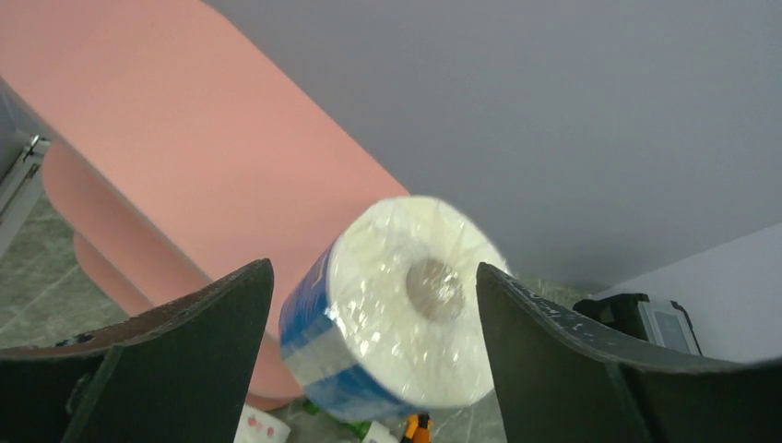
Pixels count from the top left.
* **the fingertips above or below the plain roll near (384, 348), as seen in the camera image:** Above.
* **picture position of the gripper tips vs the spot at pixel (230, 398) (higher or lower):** Higher.
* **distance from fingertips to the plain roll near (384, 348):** 4.5 cm.
